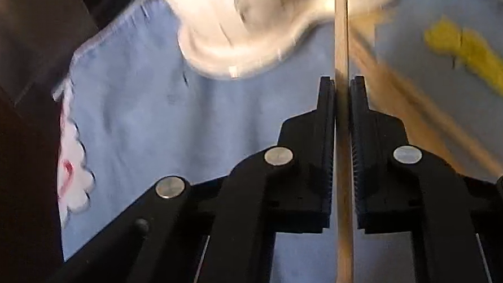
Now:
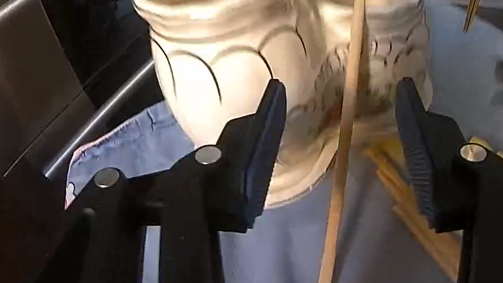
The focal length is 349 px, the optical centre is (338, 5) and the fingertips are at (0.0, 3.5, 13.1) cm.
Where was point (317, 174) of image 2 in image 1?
[286, 46]
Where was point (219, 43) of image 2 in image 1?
out of view
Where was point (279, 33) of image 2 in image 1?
out of view
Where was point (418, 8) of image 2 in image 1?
out of view
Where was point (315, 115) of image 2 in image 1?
out of view
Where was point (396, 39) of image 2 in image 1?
out of view
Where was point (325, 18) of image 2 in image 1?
out of view
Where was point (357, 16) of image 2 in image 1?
out of view
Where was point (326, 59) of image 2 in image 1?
out of view
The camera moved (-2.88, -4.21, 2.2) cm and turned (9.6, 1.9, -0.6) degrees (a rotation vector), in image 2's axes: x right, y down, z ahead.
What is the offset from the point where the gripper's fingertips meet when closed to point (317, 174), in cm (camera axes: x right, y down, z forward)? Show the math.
In image 1: (286, 46)
Lens distortion: too large to triangulate
Depth ≈ 19.9 cm
Right of the camera ≈ -1.3 cm
Down from the camera ≈ 10.5 cm
From the fingertips = (right, down, depth) - fingertips = (-1.3, 10.5, 19.9) - (0.0, 3.5, 13.1) = (-1.3, 7.0, 6.8) cm
If I closed now, would that point be between the fingertips? no
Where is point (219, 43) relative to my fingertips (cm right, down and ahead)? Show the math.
In image 1: out of view, so can't triangulate
Depth ≈ 13.4 cm
Right of the camera ≈ -4.8 cm
Down from the camera ≈ 1.5 cm
From the fingertips = (right, down, depth) - fingertips = (-4.8, 1.5, 13.4) - (0.0, 3.5, 13.1) = (-4.8, -2.0, 0.3) cm
If I closed now, would that point be between the fingertips? maybe
